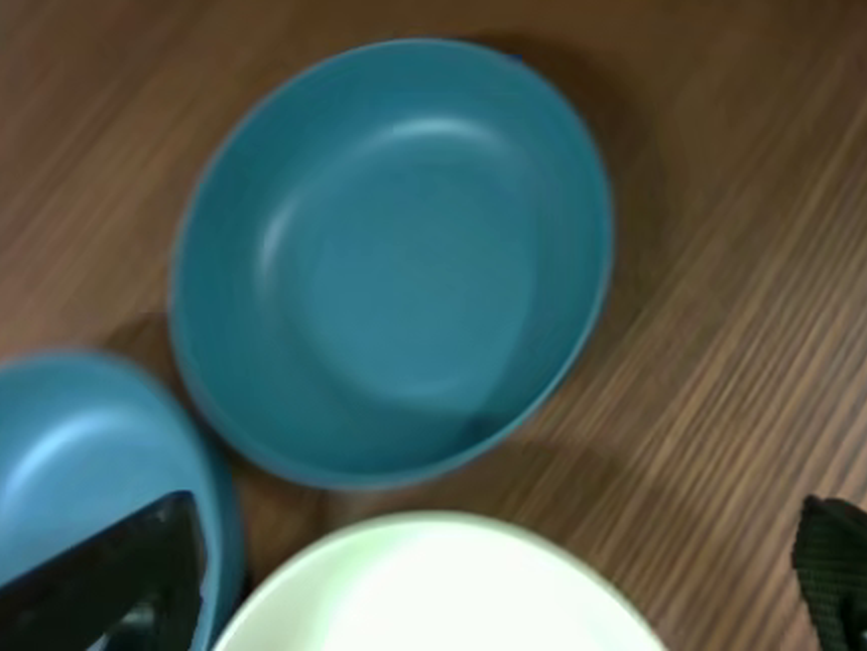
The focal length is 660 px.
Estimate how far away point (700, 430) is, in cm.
27.5
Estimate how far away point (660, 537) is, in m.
0.27
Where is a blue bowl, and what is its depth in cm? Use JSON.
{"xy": [394, 267], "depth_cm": 32.8}
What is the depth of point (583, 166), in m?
0.29
